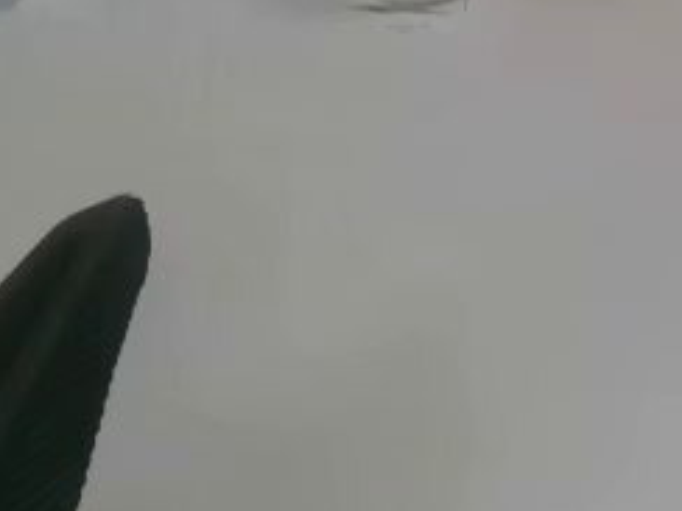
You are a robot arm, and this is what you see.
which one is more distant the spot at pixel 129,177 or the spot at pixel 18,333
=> the spot at pixel 129,177
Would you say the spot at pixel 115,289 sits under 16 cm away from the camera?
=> yes
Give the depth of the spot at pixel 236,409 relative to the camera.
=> approx. 28.0 cm
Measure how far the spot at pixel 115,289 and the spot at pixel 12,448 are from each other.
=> approx. 2.9 cm
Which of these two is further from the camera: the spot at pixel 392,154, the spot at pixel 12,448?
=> the spot at pixel 392,154
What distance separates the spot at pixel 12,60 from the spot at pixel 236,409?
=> approx. 24.4 cm
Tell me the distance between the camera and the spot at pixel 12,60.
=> approx. 44.0 cm
